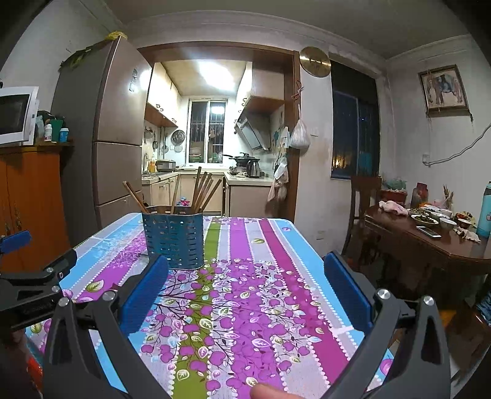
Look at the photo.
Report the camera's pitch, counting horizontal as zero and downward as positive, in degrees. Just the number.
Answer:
13
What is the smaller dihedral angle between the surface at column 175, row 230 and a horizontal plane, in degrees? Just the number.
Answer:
90
